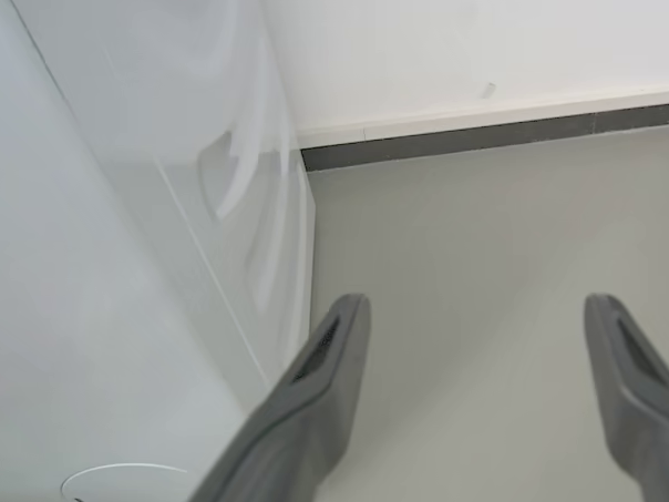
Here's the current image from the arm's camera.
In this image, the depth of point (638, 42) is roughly 81.2 cm.
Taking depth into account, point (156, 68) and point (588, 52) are 71.4 cm apart.
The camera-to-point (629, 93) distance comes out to 86.0 cm.
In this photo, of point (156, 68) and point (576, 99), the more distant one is point (576, 99).
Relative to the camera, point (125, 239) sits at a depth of 30.9 cm.
